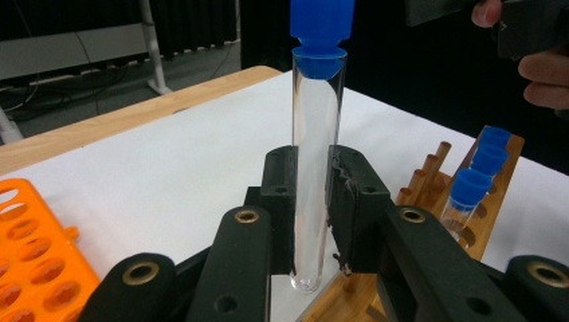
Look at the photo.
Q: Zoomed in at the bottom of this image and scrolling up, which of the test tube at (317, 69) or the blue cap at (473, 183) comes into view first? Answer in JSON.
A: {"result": "the blue cap"}
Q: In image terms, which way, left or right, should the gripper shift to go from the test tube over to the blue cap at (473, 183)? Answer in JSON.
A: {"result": "right"}
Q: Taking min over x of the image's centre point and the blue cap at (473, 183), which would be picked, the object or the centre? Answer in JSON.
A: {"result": "the centre"}
